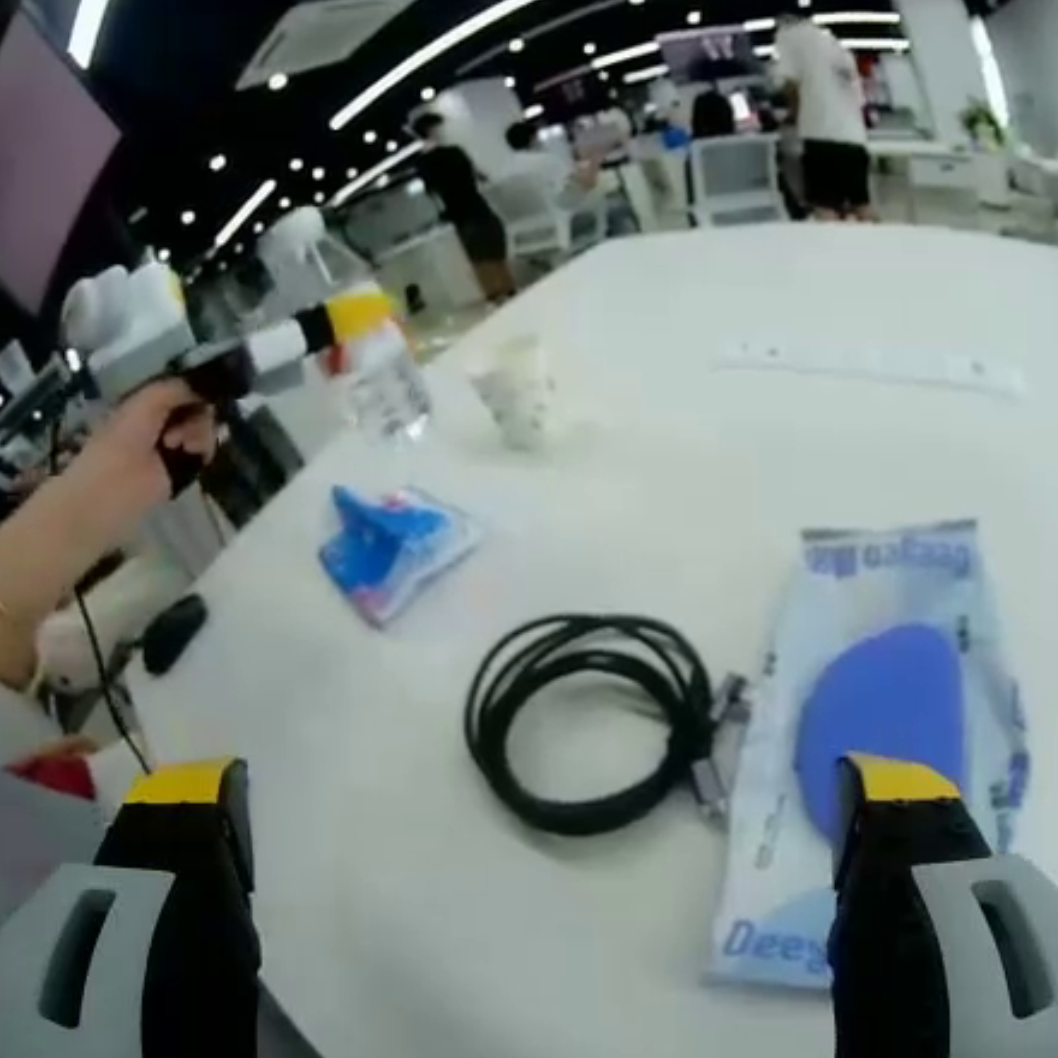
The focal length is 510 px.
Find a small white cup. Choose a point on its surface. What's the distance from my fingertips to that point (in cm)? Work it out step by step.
Where the fingertips would meet: at (578, 751), depth ≈ 12.8 cm
Small white cup: at (513, 383), depth ≈ 38.2 cm
Ahead = object depth − fingertip depth = 38.2 − 12.8 = 25.4 cm
Right of the fingertips ≈ -2.9 cm
Down from the fingertips ≈ -18.0 cm
Total distance = √(ahead² + right² + down²) = √(25.4² + (-2.9)² + (-18.0)²) = 31.3 cm
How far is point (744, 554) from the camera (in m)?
0.264
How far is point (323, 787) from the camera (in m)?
0.249
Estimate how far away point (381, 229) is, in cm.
423.6
